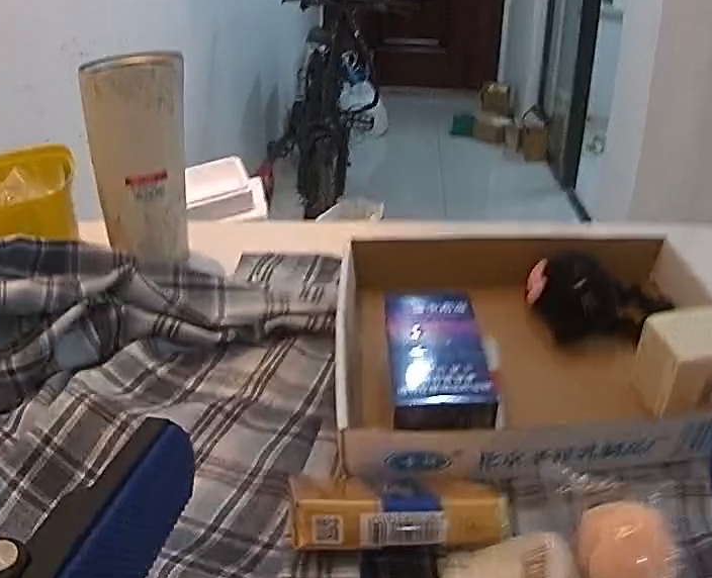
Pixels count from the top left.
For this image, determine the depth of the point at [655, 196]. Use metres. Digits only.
1.52
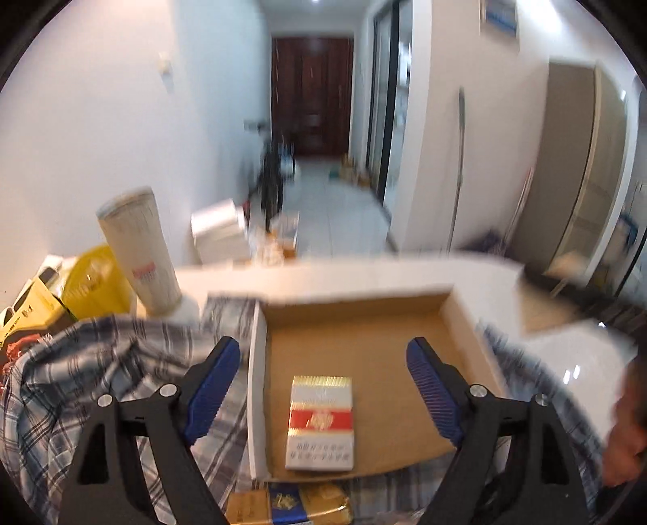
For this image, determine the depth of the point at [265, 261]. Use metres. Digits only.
1.35
